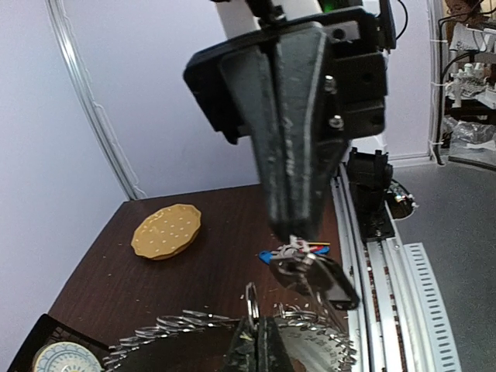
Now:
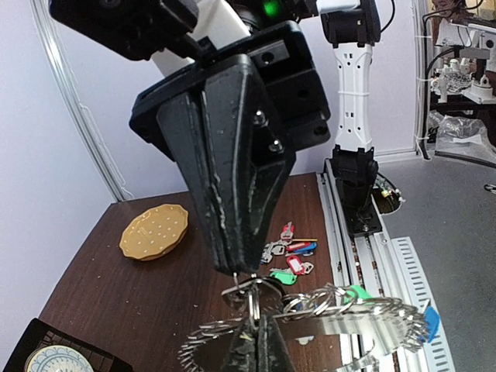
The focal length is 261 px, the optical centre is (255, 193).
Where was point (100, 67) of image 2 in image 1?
[115, 66]
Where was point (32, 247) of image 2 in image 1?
[43, 243]
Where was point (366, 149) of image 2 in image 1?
[383, 152]
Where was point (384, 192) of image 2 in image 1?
[398, 197]
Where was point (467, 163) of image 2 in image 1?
[481, 170]
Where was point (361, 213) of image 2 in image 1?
[375, 218]
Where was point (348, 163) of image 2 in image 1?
[364, 166]
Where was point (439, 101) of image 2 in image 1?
[453, 105]
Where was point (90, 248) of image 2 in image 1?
[101, 246]
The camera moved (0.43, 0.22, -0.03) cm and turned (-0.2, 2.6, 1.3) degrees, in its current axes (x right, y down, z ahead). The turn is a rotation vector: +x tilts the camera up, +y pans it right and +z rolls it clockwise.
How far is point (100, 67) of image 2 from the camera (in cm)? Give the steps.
In image 1: (115, 66)
Lens distortion: too large to triangulate
Estimated depth ≈ 62.0 cm
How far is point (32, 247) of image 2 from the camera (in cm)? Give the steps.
In image 1: (43, 243)
Lens distortion: too large to triangulate
Estimated depth ≈ 49.8 cm
